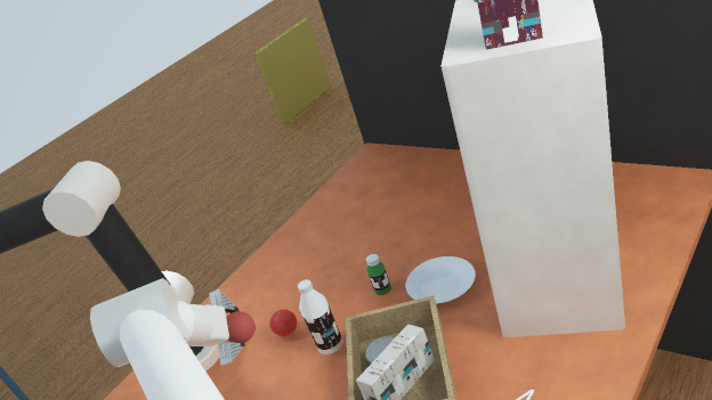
Prompt: Which one is closer to the lens, the plate at pixel <441, 278> or the ball at pixel <240, 326>, in this image?
Response: The ball

Prompt: Which one is closer to the lens, the surface at <606, 256> or the bottle at pixel <318, 319>, in this image?
Response: The surface at <606, 256>

Prompt: Which one is closer to the lens, the surface at <451, 383> or the surface at <394, 75>, in this image?
Response: The surface at <451, 383>

Prompt: Which one is closer to the lens, the surface at <456, 351> or the surface at <662, 360>, in this image?
Response: The surface at <456, 351>

Prompt: Give the depth of the surface at <433, 375> relative to the camera. In metres, please.
Response: 1.36 metres

